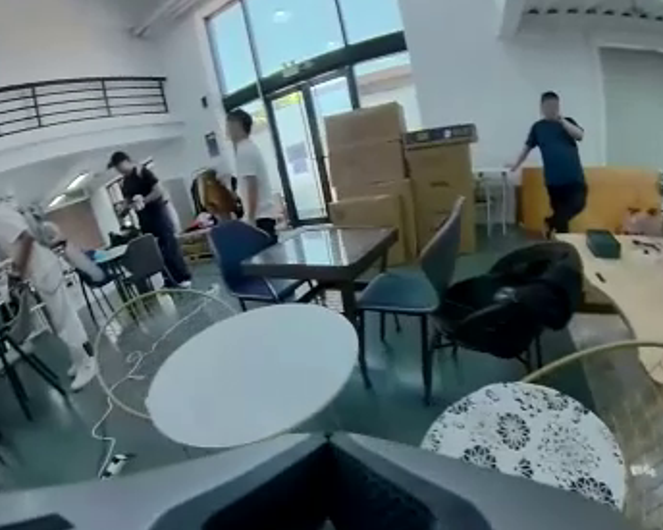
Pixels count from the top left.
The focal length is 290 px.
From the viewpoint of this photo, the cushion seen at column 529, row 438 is 18.3 in away.
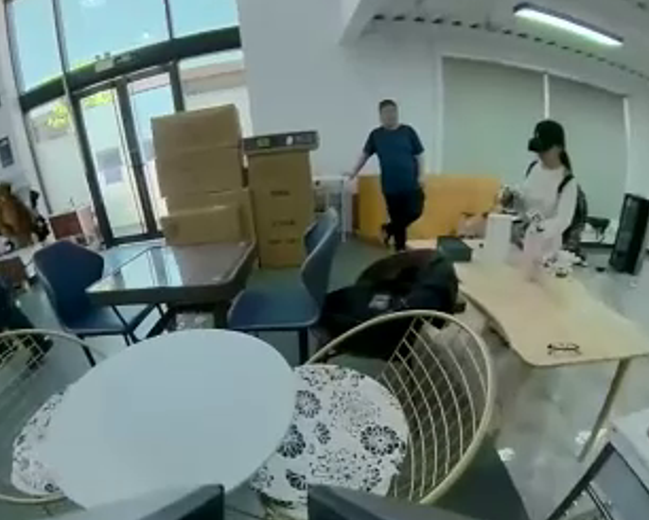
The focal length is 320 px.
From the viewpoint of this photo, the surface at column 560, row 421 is 61.3 in away.
